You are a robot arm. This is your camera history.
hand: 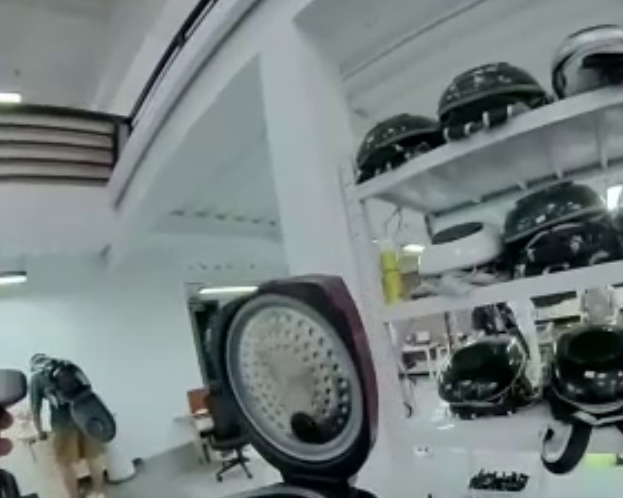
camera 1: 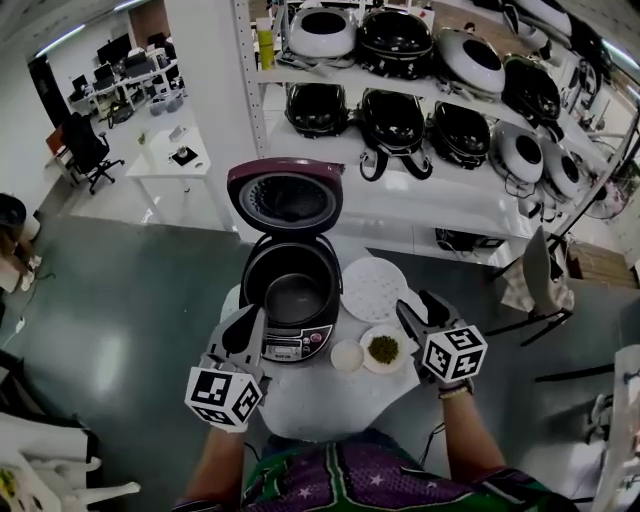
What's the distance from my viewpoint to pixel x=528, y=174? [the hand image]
1.16 m.

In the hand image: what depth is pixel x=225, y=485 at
2.97 m.

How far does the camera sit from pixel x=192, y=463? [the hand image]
3.80 m.

